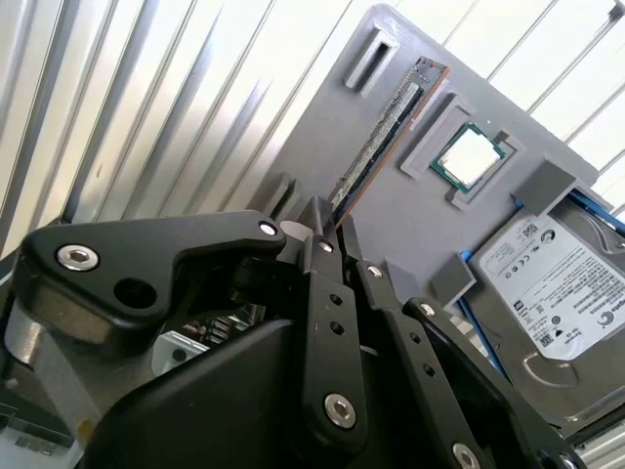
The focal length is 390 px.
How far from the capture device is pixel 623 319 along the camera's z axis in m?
0.193

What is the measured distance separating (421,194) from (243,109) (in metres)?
0.141

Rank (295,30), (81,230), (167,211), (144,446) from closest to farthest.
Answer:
1. (144,446)
2. (81,230)
3. (295,30)
4. (167,211)

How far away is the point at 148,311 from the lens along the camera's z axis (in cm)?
6.4

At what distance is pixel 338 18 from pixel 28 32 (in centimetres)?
19.5

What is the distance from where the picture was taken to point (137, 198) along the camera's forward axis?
29.6 centimetres

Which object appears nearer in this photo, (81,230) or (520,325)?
(81,230)

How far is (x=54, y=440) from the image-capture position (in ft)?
0.644

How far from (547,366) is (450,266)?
0.351 ft

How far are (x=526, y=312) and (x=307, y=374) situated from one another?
8.79 inches

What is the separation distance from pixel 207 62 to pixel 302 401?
0.241 m

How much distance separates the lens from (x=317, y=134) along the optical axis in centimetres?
26.6

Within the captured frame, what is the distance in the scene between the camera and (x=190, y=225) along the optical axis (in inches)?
3.60

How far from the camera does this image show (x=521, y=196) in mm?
275

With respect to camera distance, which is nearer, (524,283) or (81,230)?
(81,230)

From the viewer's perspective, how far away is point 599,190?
0.289m

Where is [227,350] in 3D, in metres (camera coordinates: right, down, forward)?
(-0.016, 0.022, 0.071)

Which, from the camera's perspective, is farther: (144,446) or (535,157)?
(535,157)

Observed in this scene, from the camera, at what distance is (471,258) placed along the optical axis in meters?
0.311

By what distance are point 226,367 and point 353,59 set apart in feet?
0.740

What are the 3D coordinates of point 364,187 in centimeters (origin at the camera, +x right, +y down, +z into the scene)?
(1.9, -1.6, 13.7)

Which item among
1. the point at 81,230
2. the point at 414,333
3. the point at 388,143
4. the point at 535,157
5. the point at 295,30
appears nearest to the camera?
the point at 81,230

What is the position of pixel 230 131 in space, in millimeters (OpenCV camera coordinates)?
(-56, -71, 269)
